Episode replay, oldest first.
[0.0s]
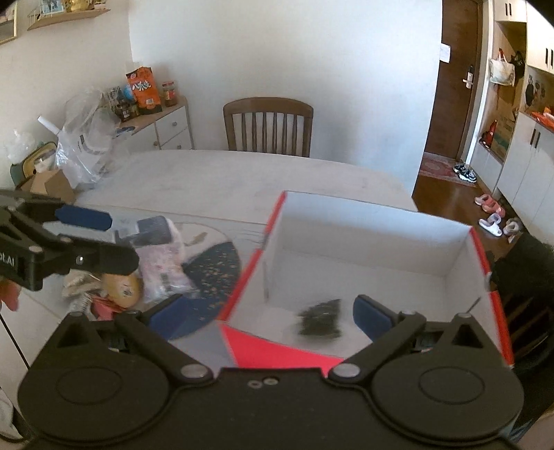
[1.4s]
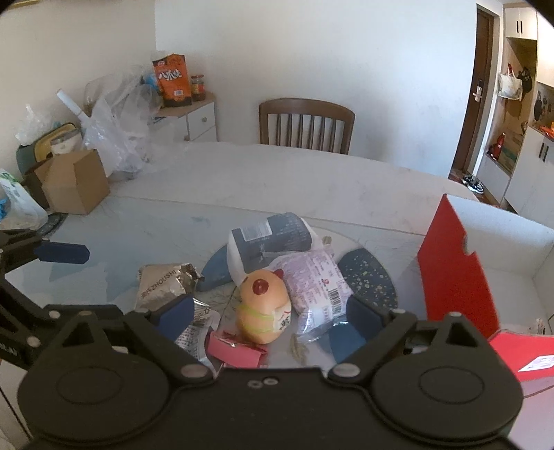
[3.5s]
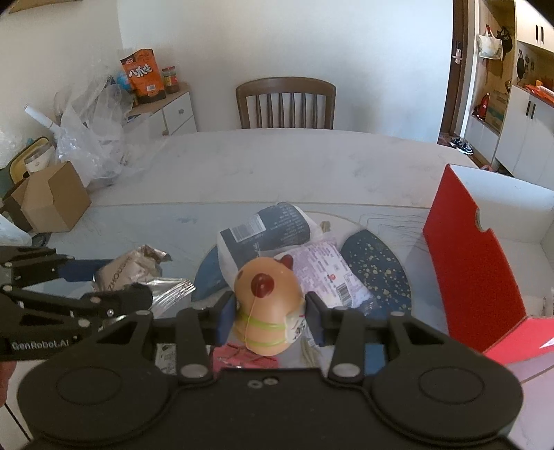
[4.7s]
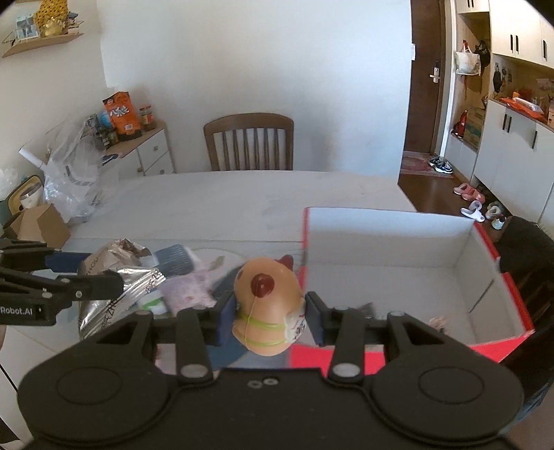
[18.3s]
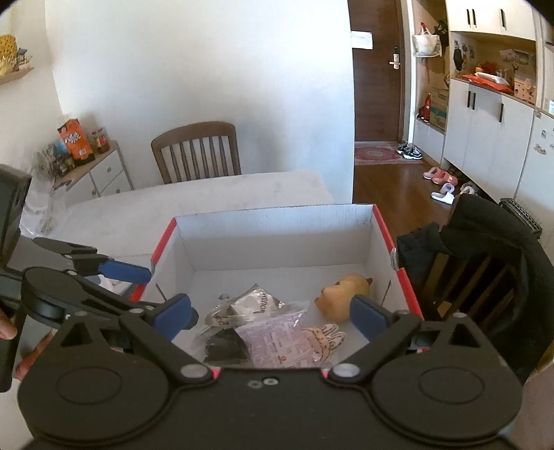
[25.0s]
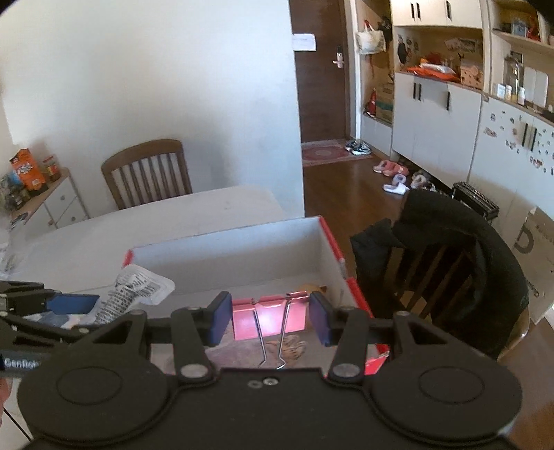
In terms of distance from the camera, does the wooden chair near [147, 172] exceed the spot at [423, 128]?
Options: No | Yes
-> No
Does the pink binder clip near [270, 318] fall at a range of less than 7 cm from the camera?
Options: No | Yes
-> No
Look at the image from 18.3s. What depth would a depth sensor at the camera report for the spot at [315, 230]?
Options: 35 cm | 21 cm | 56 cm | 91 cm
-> 35 cm
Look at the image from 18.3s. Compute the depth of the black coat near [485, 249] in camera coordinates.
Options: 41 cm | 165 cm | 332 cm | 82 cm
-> 41 cm
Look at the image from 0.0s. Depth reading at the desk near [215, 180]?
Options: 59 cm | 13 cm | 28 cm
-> 59 cm
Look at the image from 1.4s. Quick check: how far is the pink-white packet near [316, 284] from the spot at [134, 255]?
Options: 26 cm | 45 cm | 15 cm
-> 26 cm
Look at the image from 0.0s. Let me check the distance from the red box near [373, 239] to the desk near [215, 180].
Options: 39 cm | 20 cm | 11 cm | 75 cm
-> 39 cm
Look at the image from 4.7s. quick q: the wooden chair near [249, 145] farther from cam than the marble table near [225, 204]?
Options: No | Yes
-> Yes
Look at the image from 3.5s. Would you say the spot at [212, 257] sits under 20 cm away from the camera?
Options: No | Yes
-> No
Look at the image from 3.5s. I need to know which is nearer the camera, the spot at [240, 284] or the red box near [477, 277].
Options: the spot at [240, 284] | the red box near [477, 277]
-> the spot at [240, 284]
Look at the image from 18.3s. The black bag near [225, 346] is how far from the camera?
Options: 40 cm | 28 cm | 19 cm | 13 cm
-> 28 cm
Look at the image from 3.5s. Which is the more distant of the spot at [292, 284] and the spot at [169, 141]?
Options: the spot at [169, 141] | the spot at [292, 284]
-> the spot at [169, 141]
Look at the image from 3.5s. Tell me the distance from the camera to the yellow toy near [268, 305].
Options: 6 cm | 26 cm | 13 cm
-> 13 cm
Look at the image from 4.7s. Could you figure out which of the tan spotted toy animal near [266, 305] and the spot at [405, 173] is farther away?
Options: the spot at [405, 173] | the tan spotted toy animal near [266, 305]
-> the spot at [405, 173]
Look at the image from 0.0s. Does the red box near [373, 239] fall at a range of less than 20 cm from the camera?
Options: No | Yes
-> No
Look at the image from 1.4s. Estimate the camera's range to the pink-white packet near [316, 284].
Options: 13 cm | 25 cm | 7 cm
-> 25 cm
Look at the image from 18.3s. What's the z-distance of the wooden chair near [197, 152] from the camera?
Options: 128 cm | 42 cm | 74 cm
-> 128 cm
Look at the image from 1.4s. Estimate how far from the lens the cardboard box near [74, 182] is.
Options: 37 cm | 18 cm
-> 37 cm
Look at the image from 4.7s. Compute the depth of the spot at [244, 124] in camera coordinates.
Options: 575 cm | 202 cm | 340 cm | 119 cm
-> 119 cm
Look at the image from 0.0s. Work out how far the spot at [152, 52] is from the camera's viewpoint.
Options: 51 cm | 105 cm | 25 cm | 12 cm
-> 105 cm
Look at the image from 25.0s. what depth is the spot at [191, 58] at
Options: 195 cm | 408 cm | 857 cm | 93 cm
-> 93 cm
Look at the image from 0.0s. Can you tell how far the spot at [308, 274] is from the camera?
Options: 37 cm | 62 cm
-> 37 cm
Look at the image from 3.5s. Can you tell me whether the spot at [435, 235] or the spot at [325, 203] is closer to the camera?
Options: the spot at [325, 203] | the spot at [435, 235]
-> the spot at [435, 235]
